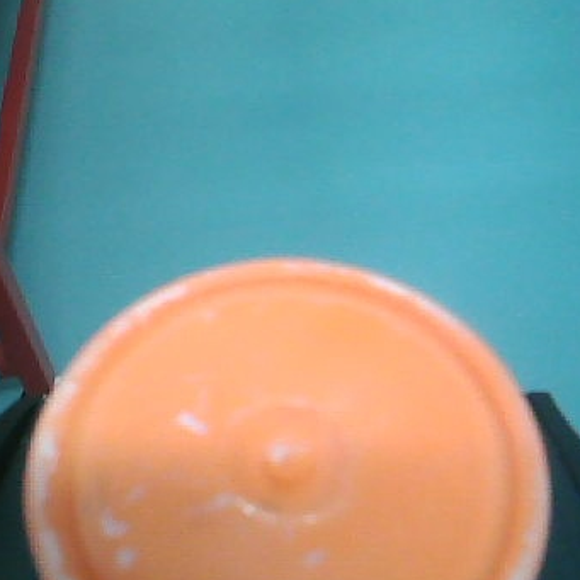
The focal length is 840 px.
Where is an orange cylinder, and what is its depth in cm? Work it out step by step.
Position in the image: (286, 461)
Opposite edges: (29, 458), (543, 458)
Size in the image = 543 - 29 = 514 px
Real size ≈ 6.0 cm
Distance = focal length * real size / size in the image = 840 * 6.0 / 514 = 9.8 cm
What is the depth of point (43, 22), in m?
1.916
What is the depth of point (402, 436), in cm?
10.1
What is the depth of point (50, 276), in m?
1.446
